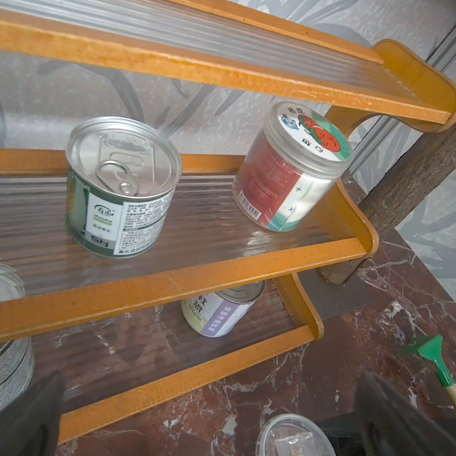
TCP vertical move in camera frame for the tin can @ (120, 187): Up
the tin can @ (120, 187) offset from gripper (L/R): Left by 52 mm
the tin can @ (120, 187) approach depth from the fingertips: 109 mm
